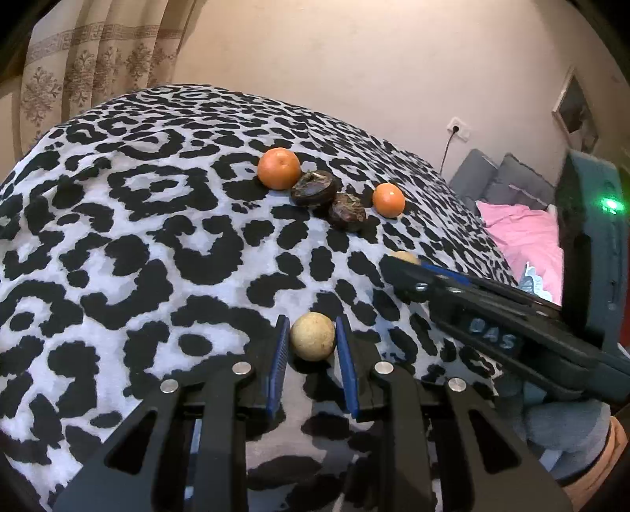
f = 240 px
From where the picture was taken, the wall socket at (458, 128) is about 1079 mm away.
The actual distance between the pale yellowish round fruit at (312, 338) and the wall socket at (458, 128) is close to 1525 mm.
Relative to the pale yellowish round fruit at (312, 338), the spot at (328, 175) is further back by 98 mm.
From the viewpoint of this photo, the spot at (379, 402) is 66 mm away.
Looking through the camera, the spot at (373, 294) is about 181 mm away.
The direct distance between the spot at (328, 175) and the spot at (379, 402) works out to 189 mm.
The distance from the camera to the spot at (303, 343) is 113 mm.
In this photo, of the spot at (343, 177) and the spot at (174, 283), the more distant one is the spot at (343, 177).
